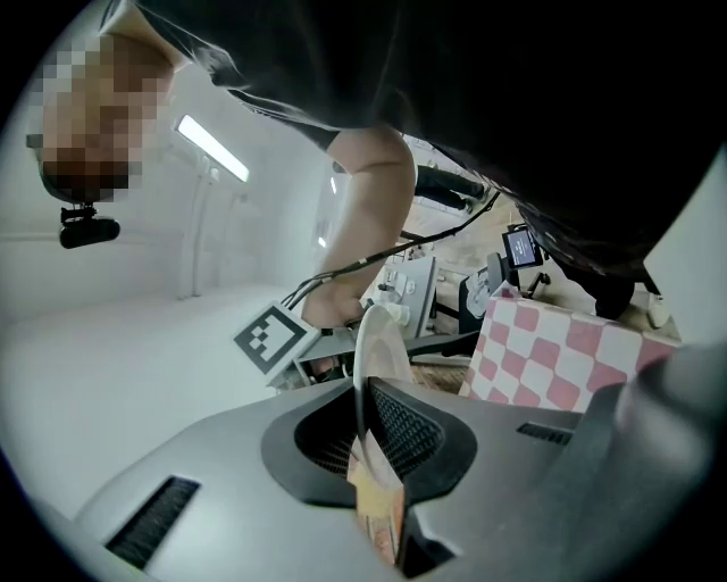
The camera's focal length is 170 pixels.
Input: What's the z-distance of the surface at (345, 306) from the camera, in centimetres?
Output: Around 20.6 cm
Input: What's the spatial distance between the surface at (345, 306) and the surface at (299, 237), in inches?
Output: Around 119.4 in
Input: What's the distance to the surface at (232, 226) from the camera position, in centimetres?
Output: Around 205.2 cm
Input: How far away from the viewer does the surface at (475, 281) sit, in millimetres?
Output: Around 1034 mm
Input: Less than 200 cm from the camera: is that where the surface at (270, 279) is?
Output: No
